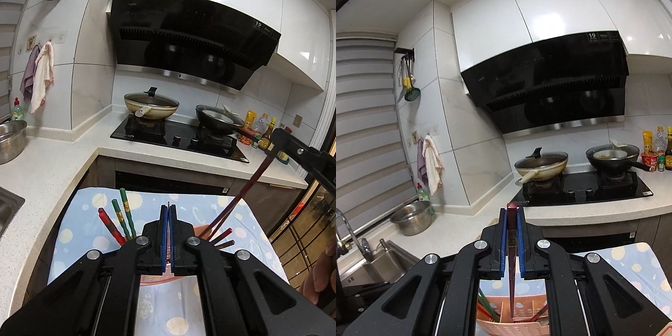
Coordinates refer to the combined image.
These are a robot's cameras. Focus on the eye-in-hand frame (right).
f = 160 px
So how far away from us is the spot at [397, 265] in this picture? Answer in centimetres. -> about 59.9 centimetres
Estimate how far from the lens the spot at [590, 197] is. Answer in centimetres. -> about 68.1 centimetres
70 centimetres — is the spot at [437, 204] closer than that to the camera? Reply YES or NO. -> NO
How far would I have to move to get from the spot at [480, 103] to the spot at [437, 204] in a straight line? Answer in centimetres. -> about 69.1 centimetres
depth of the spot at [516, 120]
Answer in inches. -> about 42.1 inches
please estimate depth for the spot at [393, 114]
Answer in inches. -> about 35.0 inches
